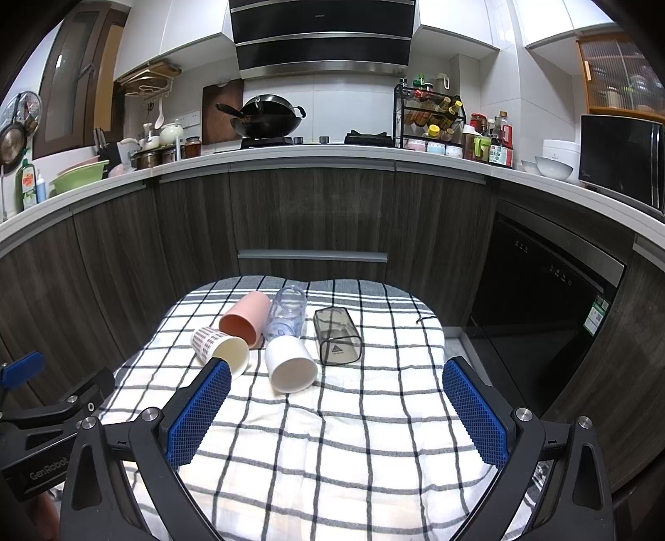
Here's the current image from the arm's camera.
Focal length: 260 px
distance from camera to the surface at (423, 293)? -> The range from the camera to the surface at (423, 293) is 1.030m.
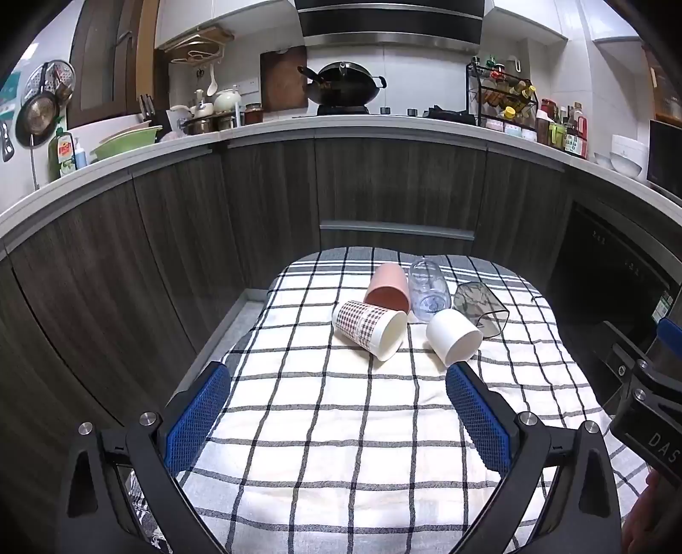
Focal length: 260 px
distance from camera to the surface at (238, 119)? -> The range from the camera to the surface at (238, 119) is 1.087m.
